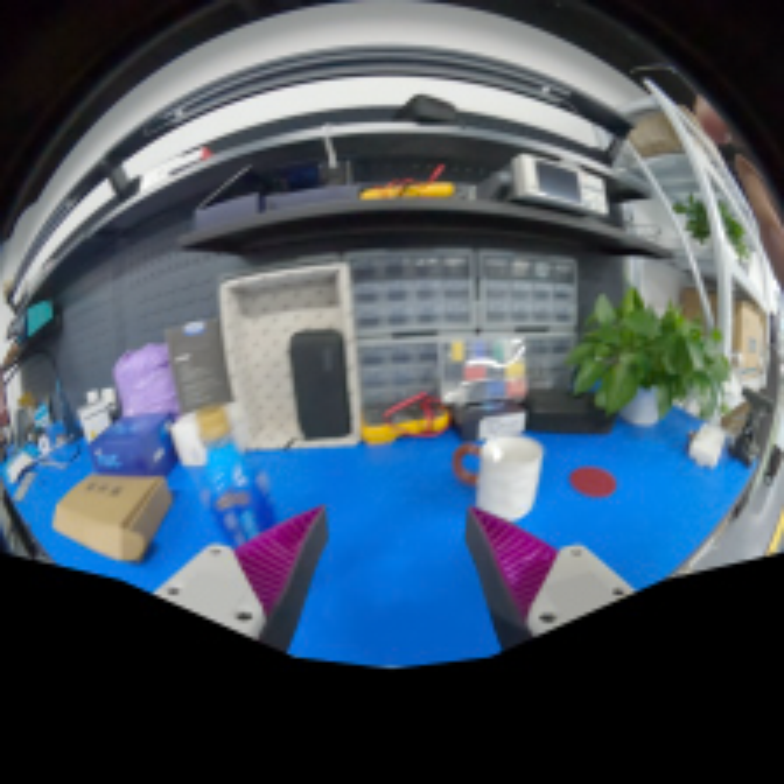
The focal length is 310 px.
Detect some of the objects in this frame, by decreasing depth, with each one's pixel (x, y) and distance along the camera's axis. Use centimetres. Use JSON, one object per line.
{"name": "clear plastic drawer cabinet", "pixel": [516, 288], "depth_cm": 63.5}
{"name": "yellow multimeter", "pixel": [421, 414], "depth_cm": 62.9}
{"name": "clear plastic drawer cabinet", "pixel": [393, 292], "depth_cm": 61.9}
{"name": "black rectangular case", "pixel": [547, 407], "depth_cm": 57.3}
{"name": "black rectangular case", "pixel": [316, 358], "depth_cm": 55.5}
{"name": "purple plastic bag", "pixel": [145, 383], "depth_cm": 54.1}
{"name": "red round coaster", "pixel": [589, 481], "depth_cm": 41.4}
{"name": "white mug", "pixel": [509, 477], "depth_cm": 33.8}
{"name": "blue plastic bottle", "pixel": [218, 435], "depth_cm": 22.2}

